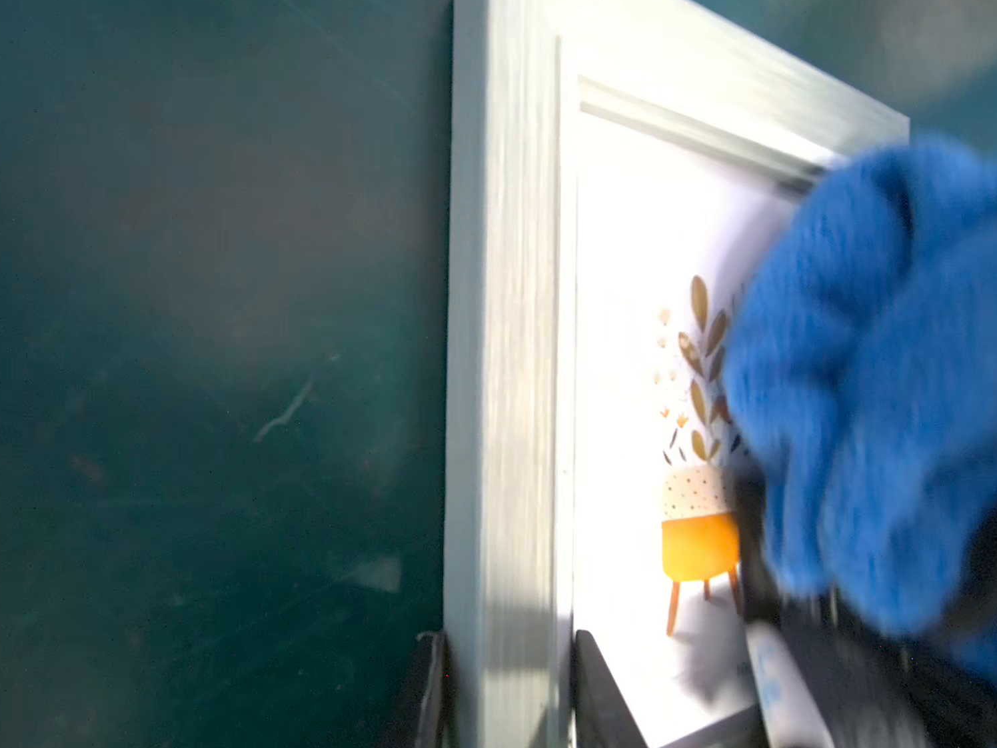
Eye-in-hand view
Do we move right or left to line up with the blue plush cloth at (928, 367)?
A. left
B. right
B
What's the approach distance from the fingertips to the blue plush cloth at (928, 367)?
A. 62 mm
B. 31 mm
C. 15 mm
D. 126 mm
C
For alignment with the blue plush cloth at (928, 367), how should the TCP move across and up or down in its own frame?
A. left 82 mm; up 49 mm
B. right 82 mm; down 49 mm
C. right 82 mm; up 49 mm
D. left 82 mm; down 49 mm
C
